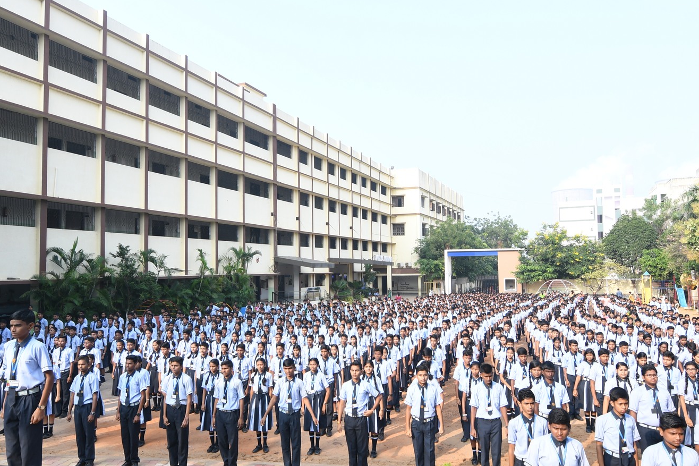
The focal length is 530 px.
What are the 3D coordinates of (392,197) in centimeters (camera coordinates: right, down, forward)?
(397, -320, 4910)

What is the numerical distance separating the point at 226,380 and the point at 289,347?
4.72 meters

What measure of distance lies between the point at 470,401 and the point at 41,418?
192 inches

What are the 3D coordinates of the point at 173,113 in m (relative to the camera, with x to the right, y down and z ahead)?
(-7.62, -5.16, 23.24)

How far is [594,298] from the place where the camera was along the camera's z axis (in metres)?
29.9

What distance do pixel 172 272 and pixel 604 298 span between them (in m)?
24.0

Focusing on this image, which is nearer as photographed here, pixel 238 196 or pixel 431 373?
pixel 431 373

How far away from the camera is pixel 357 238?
4088 cm

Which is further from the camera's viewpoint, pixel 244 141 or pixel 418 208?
pixel 418 208

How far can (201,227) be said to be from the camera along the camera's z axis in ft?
82.0

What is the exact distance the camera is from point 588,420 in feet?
28.1

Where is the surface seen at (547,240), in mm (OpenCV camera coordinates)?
(15073, 583, 40790)

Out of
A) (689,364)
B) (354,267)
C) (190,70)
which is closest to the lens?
(689,364)

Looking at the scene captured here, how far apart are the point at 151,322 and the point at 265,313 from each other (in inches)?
238

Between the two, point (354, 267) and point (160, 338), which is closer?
point (160, 338)

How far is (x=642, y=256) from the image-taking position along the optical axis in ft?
162

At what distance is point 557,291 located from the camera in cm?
3674

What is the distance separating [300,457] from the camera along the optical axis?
728cm

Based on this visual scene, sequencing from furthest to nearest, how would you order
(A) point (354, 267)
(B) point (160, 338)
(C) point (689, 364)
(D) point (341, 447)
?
(A) point (354, 267) → (B) point (160, 338) → (D) point (341, 447) → (C) point (689, 364)

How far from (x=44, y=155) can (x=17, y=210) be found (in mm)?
1945

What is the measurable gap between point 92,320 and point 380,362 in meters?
11.2

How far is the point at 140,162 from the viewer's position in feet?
69.3

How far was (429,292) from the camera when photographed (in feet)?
148
